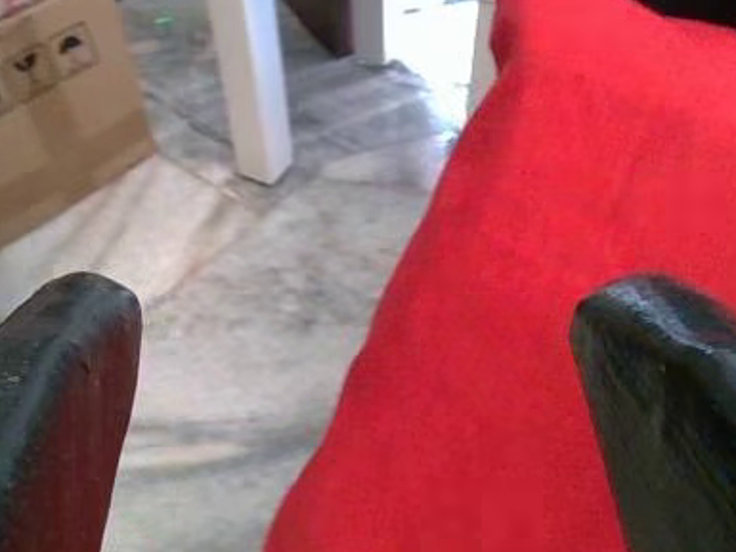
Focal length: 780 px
The distance between the camera and the pillow at (643, 130) comes out to 9 inches.
The distance between the camera and the point at (54, 478) comes out to 3 inches.
The distance between the camera and the point at (532, 232) comes out to 10 inches.
The distance between the camera and the point at (331, 549) comes out to 12 inches.
